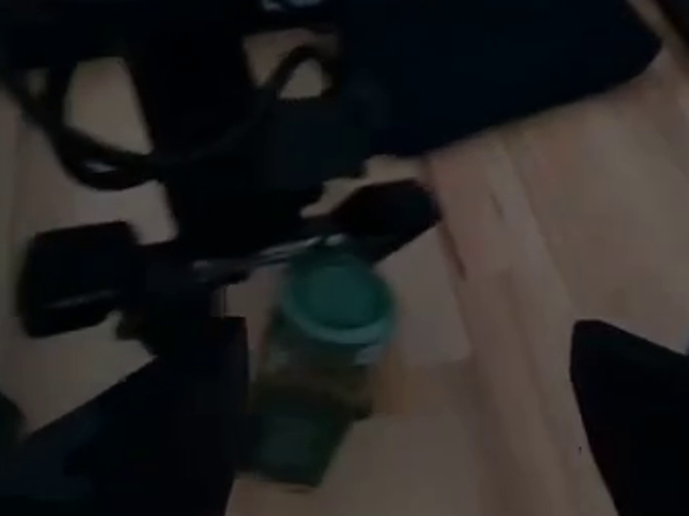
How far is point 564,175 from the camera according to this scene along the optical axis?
45.9 cm

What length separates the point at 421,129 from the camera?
46.5cm

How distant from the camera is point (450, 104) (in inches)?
18.52

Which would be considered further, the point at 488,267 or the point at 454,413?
the point at 488,267

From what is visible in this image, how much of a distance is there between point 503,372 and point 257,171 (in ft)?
0.696

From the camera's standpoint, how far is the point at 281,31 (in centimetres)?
53.8

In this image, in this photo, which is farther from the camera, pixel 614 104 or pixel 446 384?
pixel 614 104

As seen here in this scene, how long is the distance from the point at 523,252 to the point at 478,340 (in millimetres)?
70

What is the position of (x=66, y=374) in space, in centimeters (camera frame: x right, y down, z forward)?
(-16.1, 6.7, 38.9)

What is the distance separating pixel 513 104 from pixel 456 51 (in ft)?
0.188

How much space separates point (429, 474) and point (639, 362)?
0.289 m

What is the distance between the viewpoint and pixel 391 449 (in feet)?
1.192

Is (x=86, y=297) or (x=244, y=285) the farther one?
(x=244, y=285)

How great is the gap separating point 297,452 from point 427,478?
0.124 m

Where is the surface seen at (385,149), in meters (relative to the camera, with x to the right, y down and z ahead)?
(0.029, -0.077, 0.467)

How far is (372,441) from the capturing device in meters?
0.366

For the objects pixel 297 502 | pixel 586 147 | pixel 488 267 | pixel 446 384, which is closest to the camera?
pixel 297 502

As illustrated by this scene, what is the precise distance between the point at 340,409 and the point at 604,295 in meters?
0.234

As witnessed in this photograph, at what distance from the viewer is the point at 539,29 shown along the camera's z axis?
0.486 m

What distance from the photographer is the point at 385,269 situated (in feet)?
1.383

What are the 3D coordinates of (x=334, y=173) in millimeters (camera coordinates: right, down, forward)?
(-4, -32, 249)

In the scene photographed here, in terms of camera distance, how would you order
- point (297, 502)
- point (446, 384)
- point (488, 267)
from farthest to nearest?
1. point (488, 267)
2. point (446, 384)
3. point (297, 502)

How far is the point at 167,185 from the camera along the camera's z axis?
10.04 inches
